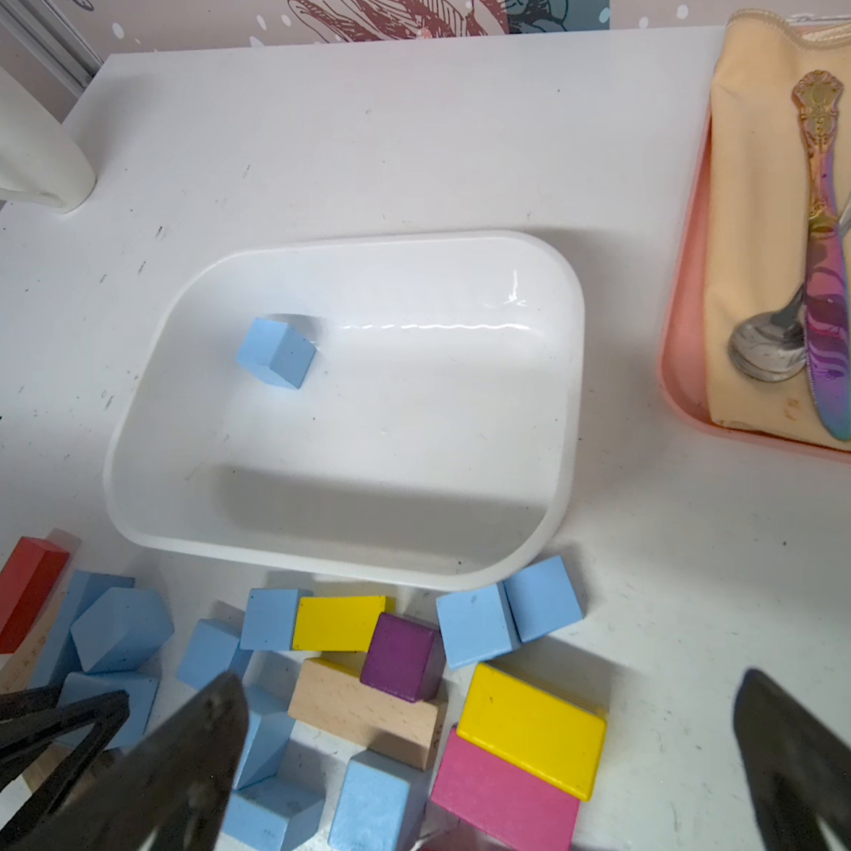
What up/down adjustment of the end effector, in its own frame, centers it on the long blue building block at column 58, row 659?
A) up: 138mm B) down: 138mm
B)
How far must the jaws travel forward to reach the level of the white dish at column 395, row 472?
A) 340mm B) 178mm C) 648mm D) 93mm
B)
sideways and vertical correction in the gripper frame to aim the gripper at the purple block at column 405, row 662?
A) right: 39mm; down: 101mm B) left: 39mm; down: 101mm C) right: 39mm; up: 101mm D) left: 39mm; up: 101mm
B)
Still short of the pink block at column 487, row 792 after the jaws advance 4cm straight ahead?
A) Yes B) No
A)
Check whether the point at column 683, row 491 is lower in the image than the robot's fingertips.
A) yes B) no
B)
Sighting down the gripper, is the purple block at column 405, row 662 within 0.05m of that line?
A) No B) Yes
A)
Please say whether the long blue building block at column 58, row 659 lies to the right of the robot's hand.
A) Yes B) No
B)
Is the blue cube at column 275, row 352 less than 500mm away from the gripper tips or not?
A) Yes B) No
A)
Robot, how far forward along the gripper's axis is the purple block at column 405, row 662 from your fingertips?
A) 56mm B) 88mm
B)
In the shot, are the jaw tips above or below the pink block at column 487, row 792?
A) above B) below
A)
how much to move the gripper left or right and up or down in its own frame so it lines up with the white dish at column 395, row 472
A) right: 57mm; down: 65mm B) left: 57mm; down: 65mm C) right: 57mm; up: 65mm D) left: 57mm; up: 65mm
B)
